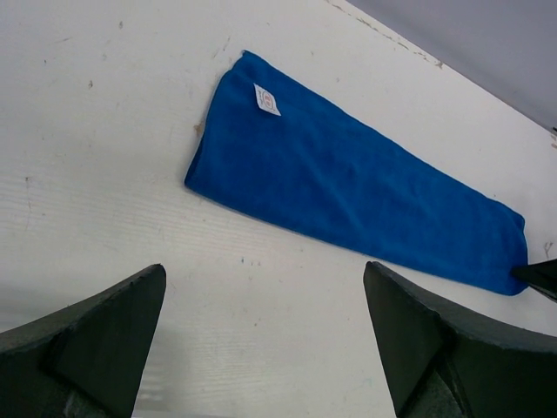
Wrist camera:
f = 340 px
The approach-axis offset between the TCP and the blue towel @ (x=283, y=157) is 20 cm.
